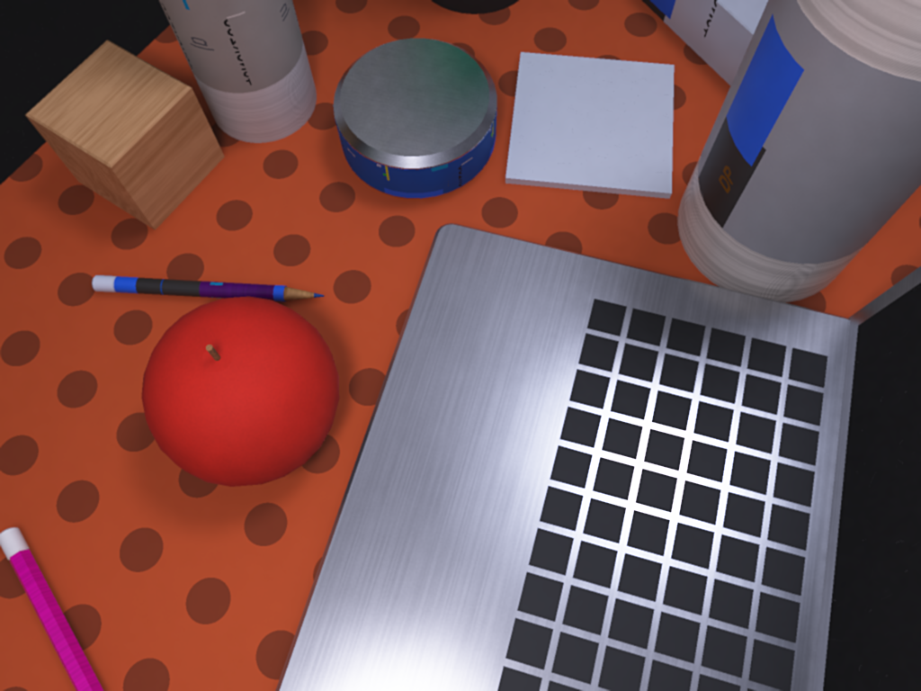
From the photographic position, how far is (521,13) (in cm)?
46.3

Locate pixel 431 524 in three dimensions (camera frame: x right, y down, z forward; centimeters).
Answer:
(-1.3, 7.7, 33.2)

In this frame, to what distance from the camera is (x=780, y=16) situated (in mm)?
269

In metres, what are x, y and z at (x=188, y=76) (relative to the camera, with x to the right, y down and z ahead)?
(-0.158, -0.156, 0.448)

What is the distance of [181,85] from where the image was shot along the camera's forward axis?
1.225 feet

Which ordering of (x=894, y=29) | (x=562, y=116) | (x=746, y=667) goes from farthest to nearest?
(x=562, y=116), (x=746, y=667), (x=894, y=29)

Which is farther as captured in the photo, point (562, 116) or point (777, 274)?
point (562, 116)

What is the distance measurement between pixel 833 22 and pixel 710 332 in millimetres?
155

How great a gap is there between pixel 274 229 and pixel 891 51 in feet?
0.943

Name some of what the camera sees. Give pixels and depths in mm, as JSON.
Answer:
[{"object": "can", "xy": [416, 117], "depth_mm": 390}, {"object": "tile", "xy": [593, 125], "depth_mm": 424}]

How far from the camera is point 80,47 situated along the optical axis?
72.9 centimetres

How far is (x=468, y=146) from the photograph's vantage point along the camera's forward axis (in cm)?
38.6

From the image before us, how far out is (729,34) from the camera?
1.369ft

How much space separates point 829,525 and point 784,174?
150mm

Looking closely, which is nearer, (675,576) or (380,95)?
(675,576)

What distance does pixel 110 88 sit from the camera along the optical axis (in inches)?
14.69

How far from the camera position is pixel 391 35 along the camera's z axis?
458mm

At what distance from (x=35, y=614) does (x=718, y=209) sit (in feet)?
1.148
